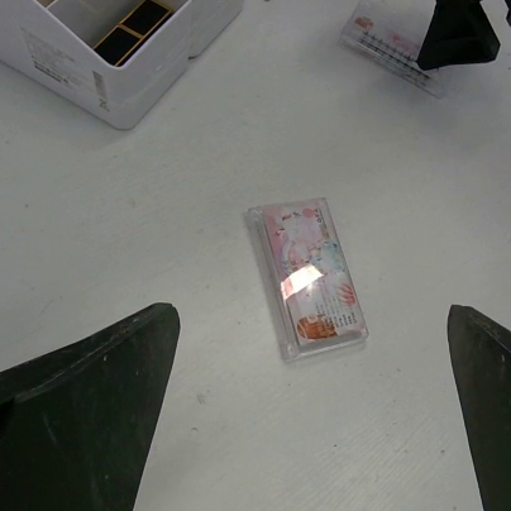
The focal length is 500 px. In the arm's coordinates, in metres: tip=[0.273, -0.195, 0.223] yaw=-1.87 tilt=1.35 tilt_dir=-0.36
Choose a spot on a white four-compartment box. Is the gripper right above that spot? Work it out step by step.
White four-compartment box: at (10, 12)
Spot straight below the gripper: (233, 416)
Offset right in the image ≈ -0.171 m
Offset up in the image ≈ 0.226 m
Image right, in the arm's axes = (cos(yaw), sin(yaw)) = (cos(-1.87), sin(-1.87)) = (-0.295, -0.956)
Image up, in the arm's axes = (-sin(yaw), cos(yaw)) = (0.956, -0.295)
Move = offset right × image right + offset up × image up = -0.171 × (-0.295, -0.956) + 0.226 × (0.956, -0.295) = (0.267, 0.097) m
Goal = tip + move = (0.273, -0.195) + (0.267, 0.097) = (0.540, -0.098) m
Length of the move = √(0.267² + 0.097²) = 0.284 m
Lined up (within 0.02 m)? 0.284 ≥ 0.02, so no
